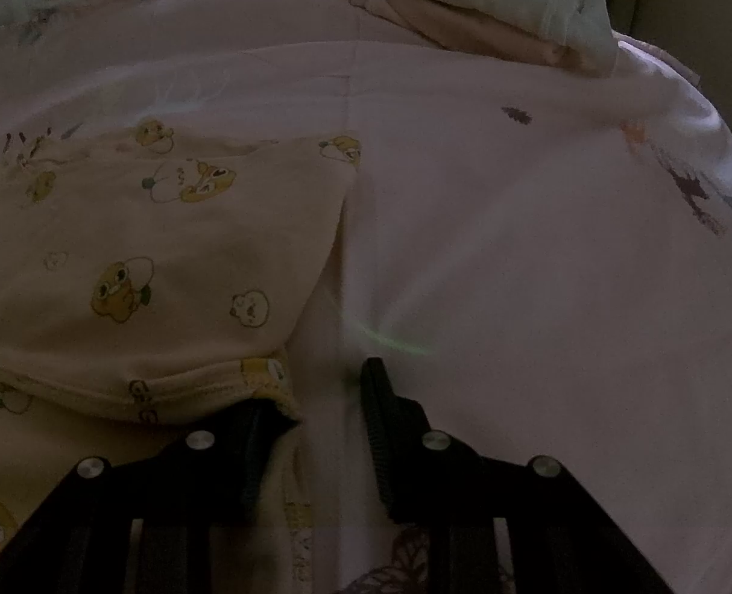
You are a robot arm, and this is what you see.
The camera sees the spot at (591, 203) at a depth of 6.6 inches.
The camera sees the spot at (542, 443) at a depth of 3.7 inches.
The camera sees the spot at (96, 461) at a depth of 2.4 inches.
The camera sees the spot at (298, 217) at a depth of 4.9 inches.
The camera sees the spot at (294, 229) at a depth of 4.8 inches.
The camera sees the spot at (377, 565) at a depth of 2.9 inches.
